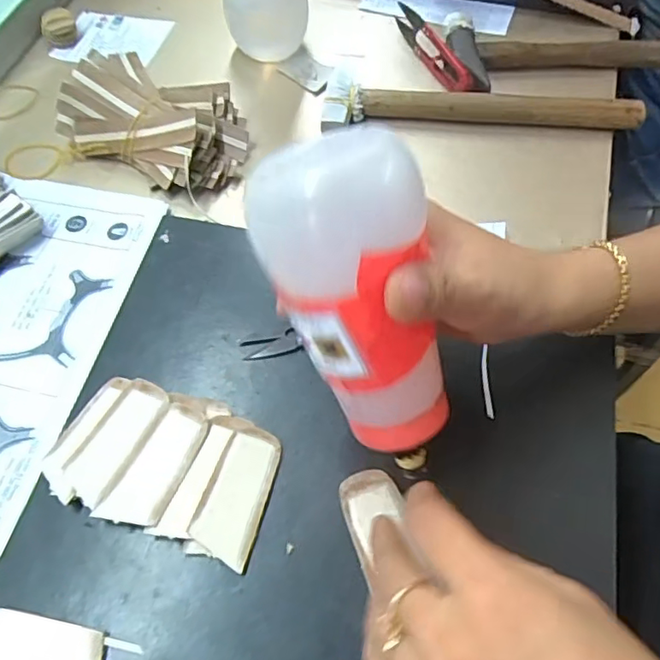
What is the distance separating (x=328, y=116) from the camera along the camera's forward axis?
450 millimetres

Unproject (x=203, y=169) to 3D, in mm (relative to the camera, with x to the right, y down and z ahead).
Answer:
(-95, -121, 432)

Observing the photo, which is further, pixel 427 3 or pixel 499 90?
pixel 427 3

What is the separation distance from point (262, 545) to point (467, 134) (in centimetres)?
35.4

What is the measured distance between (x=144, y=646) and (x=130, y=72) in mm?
406

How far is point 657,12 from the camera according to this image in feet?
1.830

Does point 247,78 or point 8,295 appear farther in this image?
point 247,78

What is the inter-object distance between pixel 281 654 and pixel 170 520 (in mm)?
83

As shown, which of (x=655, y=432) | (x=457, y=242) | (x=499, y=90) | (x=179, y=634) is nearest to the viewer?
(x=457, y=242)

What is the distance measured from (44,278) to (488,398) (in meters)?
0.311

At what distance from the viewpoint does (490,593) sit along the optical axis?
18.2 cm

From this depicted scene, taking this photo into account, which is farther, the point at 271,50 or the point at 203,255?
the point at 271,50

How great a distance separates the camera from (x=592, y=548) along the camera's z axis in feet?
0.908

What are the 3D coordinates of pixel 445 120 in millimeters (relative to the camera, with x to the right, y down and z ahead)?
(95, -172, 469)

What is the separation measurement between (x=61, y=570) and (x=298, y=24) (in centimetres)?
47.1

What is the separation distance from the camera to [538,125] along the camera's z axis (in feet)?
1.524

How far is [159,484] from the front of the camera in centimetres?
29.6

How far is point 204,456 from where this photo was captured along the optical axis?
0.305m

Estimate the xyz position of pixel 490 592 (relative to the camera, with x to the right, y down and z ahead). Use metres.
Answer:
(0.051, 0.084, 0.183)

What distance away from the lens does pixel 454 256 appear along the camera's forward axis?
0.784 ft

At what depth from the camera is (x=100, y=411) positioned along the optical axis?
320 mm

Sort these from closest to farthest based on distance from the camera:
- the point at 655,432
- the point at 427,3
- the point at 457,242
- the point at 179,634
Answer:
the point at 457,242, the point at 179,634, the point at 427,3, the point at 655,432

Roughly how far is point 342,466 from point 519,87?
1.233 ft
